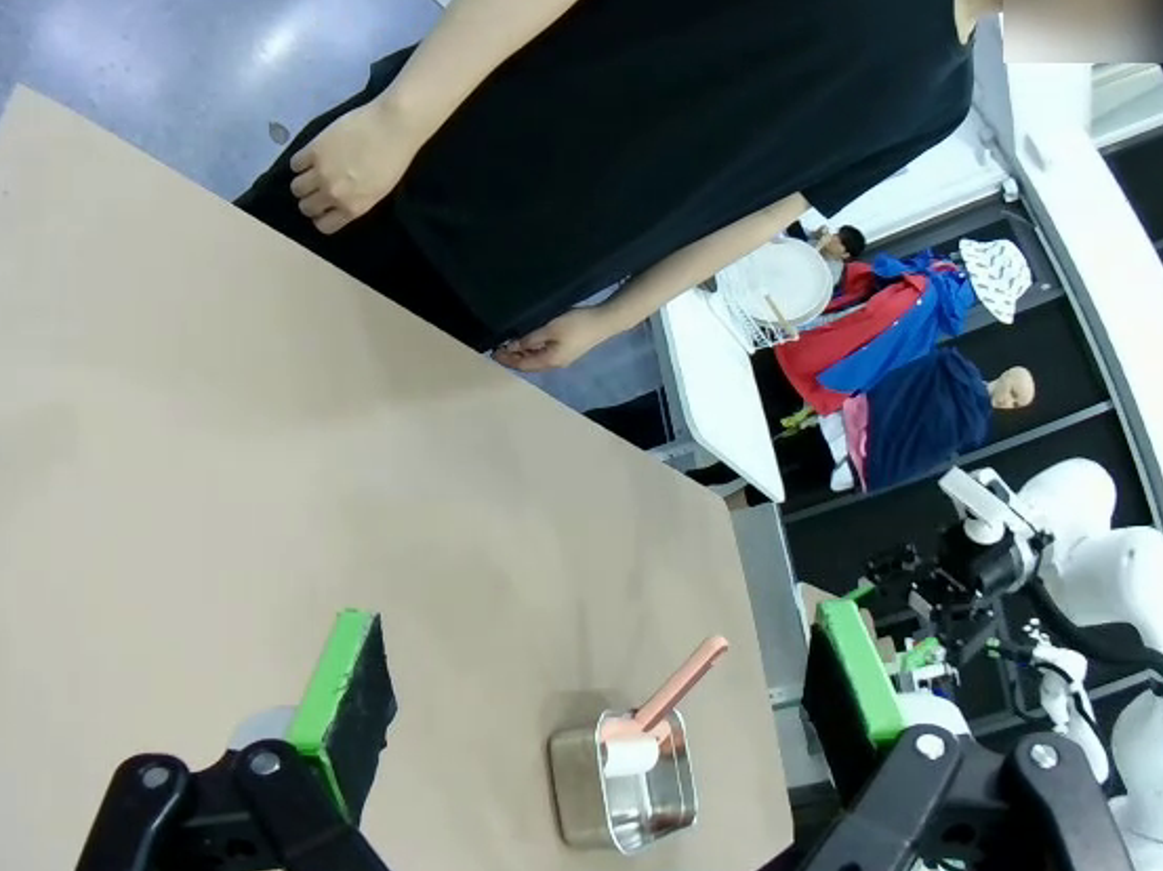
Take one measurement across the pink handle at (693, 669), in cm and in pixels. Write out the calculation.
True size ~ 10.9 cm
Edges: (639, 725), (724, 638)
Size in the image = sqrt((724 - 639)**2 + (725 - 638)**2) = 122 px
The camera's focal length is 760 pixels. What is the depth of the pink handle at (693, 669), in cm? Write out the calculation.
Distance from the camera = focal length * true size / size in the image = 760 * 10.9 / 122 = 67.9 cm
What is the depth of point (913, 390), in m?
2.879
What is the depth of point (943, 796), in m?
0.085
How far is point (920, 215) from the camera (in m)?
4.193
